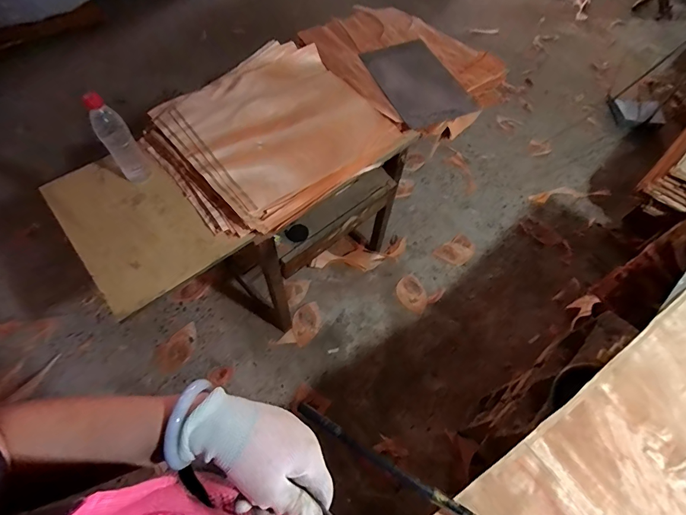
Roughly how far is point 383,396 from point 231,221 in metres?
0.919

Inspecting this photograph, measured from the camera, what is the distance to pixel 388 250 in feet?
5.449

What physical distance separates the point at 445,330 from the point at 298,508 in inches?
51.25

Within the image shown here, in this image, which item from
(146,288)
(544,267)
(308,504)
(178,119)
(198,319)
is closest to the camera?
(308,504)

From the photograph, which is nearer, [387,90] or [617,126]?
[387,90]

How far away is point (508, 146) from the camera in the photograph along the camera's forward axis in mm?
2088

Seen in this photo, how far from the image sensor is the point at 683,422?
0.577m

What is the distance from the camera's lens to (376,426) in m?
1.325

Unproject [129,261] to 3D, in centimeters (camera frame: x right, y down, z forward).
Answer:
(-47.1, 1.0, 80.2)

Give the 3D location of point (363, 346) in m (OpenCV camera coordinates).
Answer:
(0.082, 0.354, 1.455)

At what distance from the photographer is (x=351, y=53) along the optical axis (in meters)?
1.136

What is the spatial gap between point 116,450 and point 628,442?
68.2cm

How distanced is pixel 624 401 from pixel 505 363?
910 millimetres

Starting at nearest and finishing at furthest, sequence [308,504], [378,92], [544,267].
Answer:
1. [308,504]
2. [378,92]
3. [544,267]

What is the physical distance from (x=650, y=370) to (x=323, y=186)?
719 millimetres

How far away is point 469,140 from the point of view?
206.6cm

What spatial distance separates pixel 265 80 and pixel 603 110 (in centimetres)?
229.1

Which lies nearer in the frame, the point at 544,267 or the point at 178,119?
the point at 178,119

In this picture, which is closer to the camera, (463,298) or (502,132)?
(463,298)

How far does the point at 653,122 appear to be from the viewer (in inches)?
85.64

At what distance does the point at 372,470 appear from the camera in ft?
3.873

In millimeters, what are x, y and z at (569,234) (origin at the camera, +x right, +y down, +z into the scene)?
(1084, -109, 1744)

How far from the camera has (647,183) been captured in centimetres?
149.6
